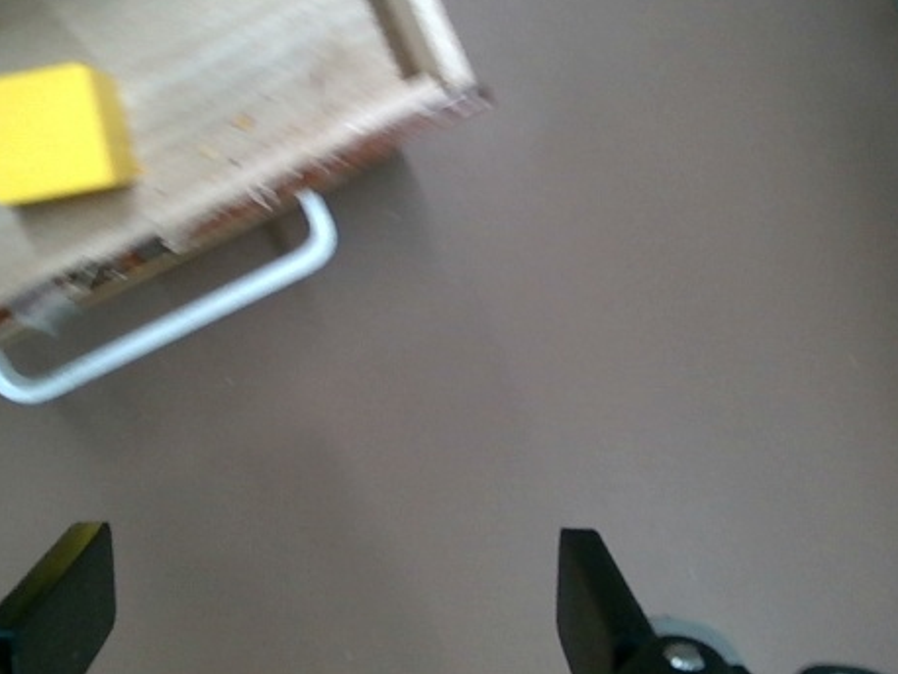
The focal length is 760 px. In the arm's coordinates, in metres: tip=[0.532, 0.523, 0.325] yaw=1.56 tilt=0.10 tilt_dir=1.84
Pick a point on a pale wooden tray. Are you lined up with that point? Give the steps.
Pale wooden tray: pixel (193, 53)
Spot straight below the gripper: (323, 318)
Offset right in the picture ≈ -0.060 m
Offset up in the picture ≈ 0.143 m
Picture right, in the arm's axes = (cos(yaw), sin(yaw)) = (cos(1.56), sin(1.56)) = (0.011, 1.000)
Picture up, in the arm's axes = (-sin(yaw), cos(yaw)) = (-1.000, 0.011)
Move = offset right × picture right + offset up × picture up = -0.060 × (0.011, 1.000) + 0.143 × (-1.000, 0.011) = (-0.144, -0.058) m
Target = tip + move = (0.532, 0.523) + (-0.144, -0.058) = (0.388, 0.465) m
Length of the move = √((-0.144)² + (-0.058)²) = 0.155 m
Lined up (within 0.02 m)? 0.155 ≥ 0.02, so no
